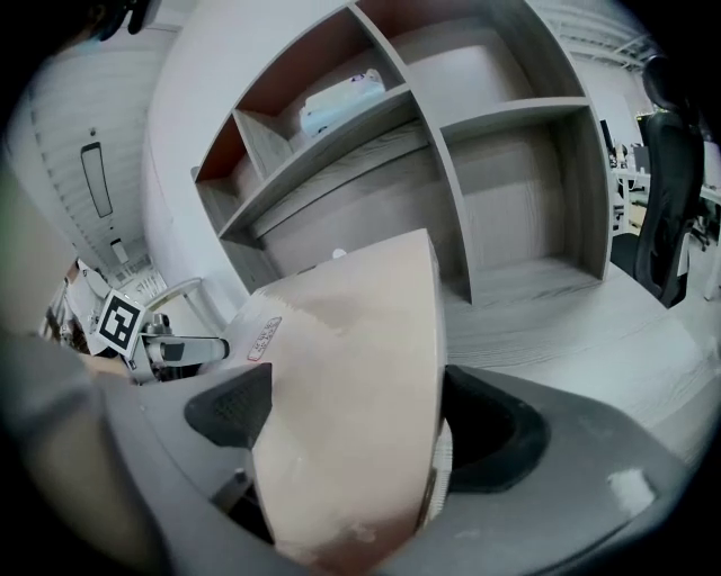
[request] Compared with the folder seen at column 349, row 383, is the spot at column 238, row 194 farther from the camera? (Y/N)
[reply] Y
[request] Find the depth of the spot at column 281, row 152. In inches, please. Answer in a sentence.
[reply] The spot at column 281, row 152 appears at a camera distance of 12.6in.
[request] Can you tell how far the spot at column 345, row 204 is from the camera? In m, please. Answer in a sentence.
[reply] The distance from the camera to the spot at column 345, row 204 is 0.382m.
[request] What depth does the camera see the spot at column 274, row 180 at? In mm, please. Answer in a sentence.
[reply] The range from the camera to the spot at column 274, row 180 is 278mm.
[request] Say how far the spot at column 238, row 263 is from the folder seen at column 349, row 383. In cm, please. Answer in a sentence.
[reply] Measured in 3D, the distance from the spot at column 238, row 263 to the folder seen at column 349, row 383 is 59.2cm.
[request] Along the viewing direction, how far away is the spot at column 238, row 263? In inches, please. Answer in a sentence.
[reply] Measured from the camera, the spot at column 238, row 263 is 19.4in away.
